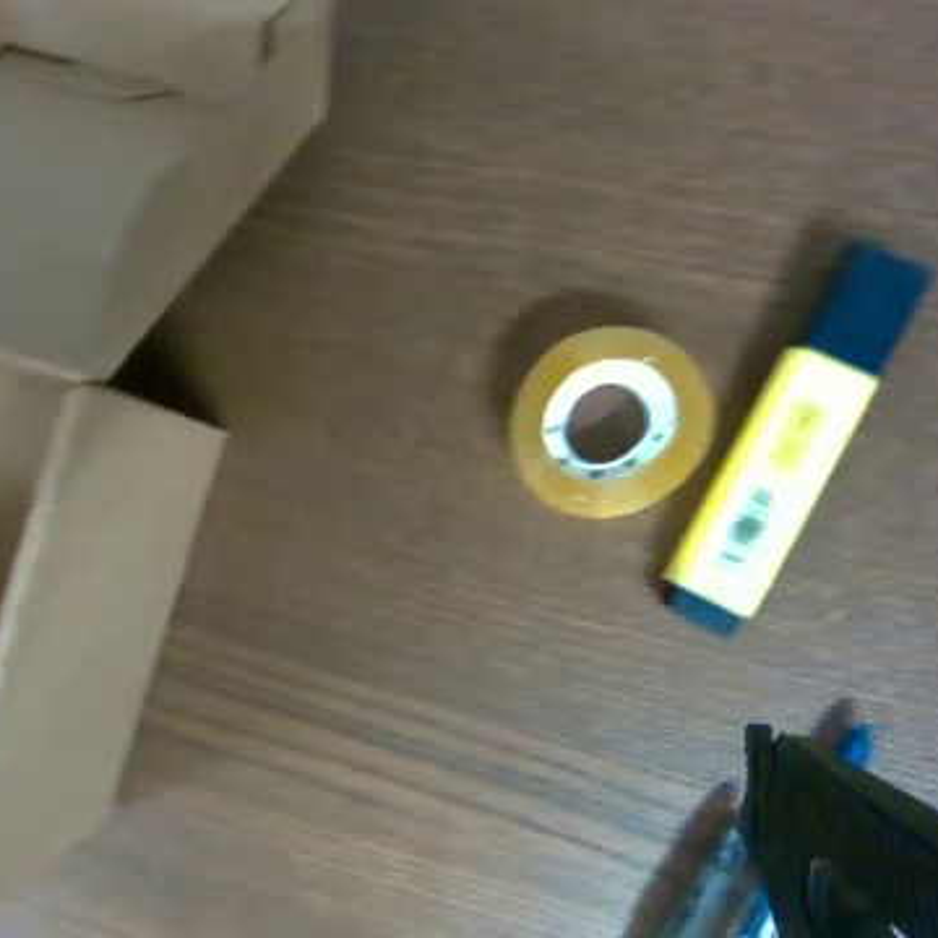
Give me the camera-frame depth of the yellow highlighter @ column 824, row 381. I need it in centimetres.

23.5 centimetres.

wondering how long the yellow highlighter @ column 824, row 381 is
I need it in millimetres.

117 millimetres.

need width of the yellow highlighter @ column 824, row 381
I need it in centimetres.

2.6 centimetres.

